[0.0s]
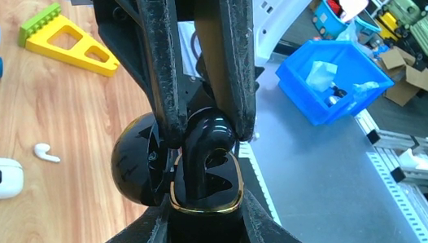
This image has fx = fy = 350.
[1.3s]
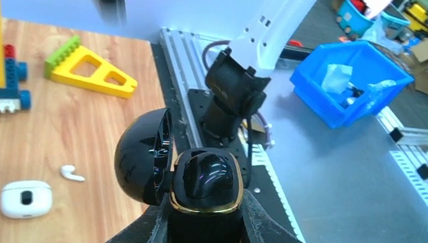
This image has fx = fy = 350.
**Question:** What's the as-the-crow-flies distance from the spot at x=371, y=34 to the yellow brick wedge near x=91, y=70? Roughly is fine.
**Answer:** 140 inches

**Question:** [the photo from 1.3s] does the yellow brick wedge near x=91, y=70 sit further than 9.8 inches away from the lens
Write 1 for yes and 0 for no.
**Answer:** 1

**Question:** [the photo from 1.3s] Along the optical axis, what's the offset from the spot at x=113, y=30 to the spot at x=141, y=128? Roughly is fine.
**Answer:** -26 inches

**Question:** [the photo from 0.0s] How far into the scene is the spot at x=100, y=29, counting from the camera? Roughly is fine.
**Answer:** 6 inches

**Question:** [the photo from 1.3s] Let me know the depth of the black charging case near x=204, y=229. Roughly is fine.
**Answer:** 4 inches

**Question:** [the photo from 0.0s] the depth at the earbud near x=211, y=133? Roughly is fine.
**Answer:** 4 inches

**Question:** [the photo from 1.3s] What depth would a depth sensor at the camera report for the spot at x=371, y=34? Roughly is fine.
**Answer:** 141 inches

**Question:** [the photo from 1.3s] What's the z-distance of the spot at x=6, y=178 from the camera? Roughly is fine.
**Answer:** 17 inches

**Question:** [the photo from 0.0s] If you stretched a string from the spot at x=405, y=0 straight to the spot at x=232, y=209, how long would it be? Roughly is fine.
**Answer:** 180 inches

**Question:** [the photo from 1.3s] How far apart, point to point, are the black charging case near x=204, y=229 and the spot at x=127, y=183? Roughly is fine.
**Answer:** 1 inch

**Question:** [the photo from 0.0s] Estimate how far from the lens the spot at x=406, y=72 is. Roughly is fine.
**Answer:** 133 inches

